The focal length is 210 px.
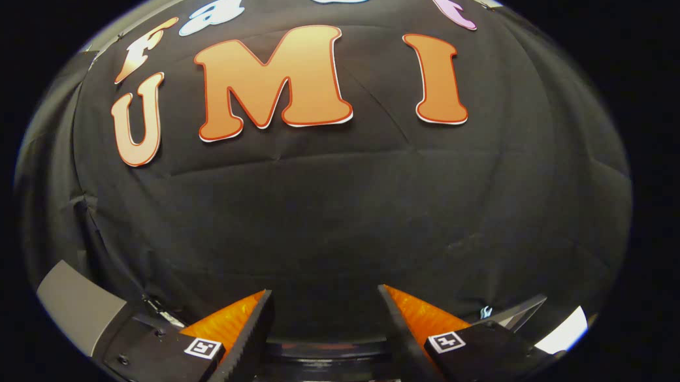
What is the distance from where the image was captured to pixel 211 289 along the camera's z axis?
604 mm

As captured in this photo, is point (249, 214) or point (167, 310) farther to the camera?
point (167, 310)

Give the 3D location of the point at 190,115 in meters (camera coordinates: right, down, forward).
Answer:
(-0.377, -0.234, 0.406)

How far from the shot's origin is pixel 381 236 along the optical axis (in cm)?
54.5

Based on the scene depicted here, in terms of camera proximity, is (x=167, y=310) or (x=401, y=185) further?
(x=167, y=310)

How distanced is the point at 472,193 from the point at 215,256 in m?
0.810

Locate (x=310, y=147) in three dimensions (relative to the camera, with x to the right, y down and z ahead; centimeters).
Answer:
(-6.5, -11.2, 46.2)

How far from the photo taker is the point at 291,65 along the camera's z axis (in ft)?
1.280

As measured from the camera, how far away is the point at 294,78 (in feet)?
1.320

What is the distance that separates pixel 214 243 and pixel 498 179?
903 millimetres

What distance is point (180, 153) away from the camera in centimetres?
43.8

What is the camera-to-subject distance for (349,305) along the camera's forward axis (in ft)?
2.080

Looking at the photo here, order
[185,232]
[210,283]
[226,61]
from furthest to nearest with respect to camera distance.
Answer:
[210,283], [185,232], [226,61]

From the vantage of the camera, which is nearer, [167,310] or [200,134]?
[200,134]

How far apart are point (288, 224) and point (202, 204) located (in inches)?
10.00

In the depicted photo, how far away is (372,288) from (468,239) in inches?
14.45

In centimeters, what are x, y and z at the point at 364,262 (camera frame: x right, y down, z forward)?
(7.4, 23.5, 57.1)

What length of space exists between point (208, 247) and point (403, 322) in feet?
2.103

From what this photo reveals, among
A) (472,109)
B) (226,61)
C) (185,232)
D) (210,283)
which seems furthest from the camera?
(210,283)

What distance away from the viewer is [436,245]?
0.571 meters

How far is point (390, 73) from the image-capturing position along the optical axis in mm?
412

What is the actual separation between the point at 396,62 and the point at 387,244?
1.801 ft

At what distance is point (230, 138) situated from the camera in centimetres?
43.9
